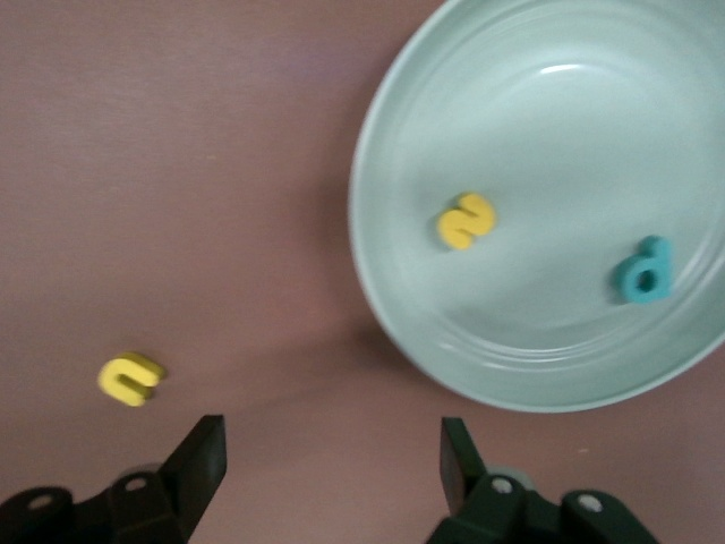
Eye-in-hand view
Q: Which is farther away in this picture, point [544, 436] or point [646, 166]?
A: Point [544, 436]
Q: Find the distance between point [646, 166] and point [33, 511]. I need it in centimetres.
A: 25.3 centimeters
Q: Give the depth of point [33, 511] relative to the camera. I need it in centimetres.
A: 9.7 centimeters
Q: What depth does the camera see point [522, 228] at? I need it in centimetres.
A: 20.9 centimeters
Q: how far is it point [529, 366] to point [522, 228]
I need it in centimetres.
A: 7.2 centimeters
Q: Measure how far point [349, 370] and point [544, 436] are from each other. I need it in centimetres.
A: 12.2 centimeters
Q: Check whether the distance from the camera to point [568, 215] is below 10 centimeters.
A: No
Q: So how far away from us is point [349, 370] in this picture? I need it in centimetres.
A: 23.1 centimeters
